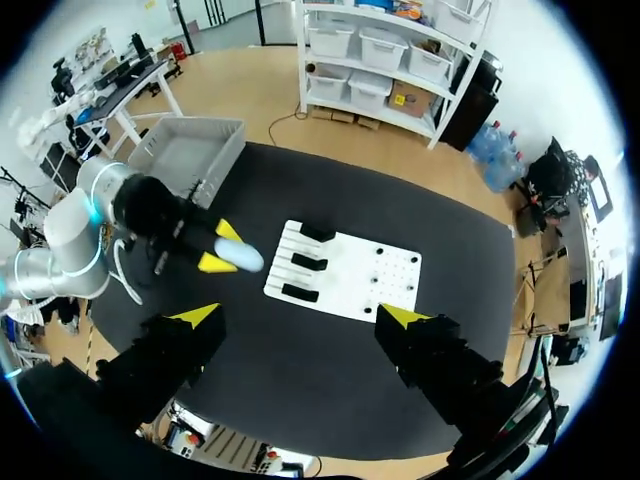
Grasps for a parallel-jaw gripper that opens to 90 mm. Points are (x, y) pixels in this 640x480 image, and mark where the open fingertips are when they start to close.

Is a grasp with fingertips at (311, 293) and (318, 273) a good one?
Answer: No

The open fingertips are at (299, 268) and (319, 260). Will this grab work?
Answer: No

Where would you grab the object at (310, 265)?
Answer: [[306, 274], [311, 254]]

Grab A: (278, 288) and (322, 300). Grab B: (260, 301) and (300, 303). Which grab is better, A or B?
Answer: A

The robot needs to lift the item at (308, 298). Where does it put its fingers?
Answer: [[297, 304], [303, 283]]

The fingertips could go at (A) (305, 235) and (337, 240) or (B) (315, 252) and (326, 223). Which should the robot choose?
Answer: B

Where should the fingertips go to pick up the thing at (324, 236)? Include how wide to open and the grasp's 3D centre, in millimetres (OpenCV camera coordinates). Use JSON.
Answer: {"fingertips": [[313, 253], [320, 222]], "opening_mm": 67, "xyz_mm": [19, 8, 417]}

